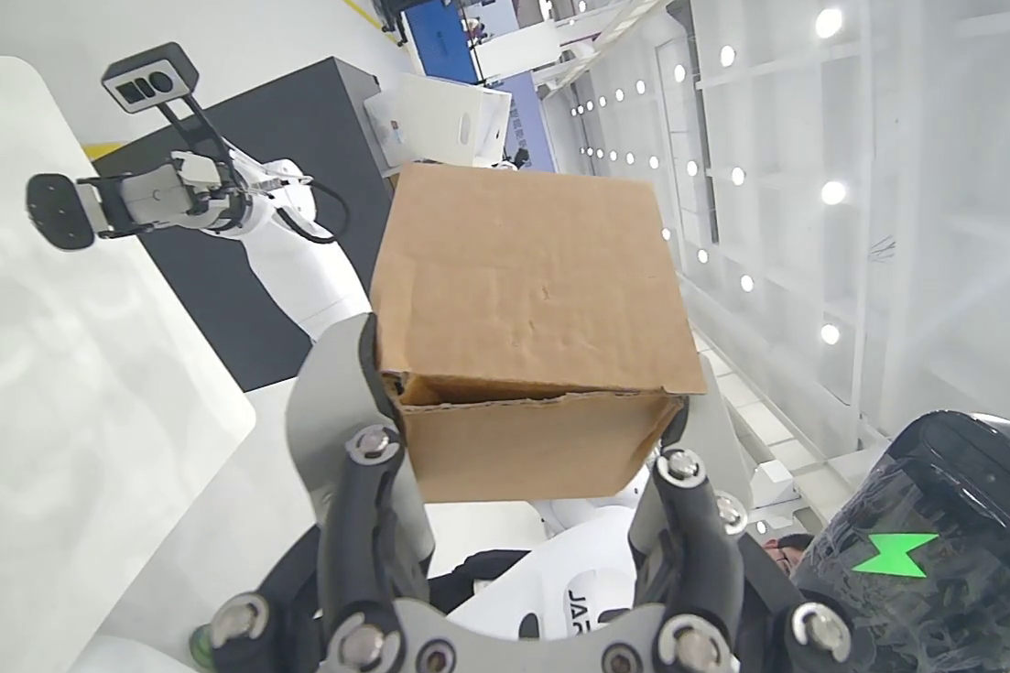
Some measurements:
The carton lies at roughly 11.1 cm from the camera.
The real-world width of the carton is close to 7.7 cm.
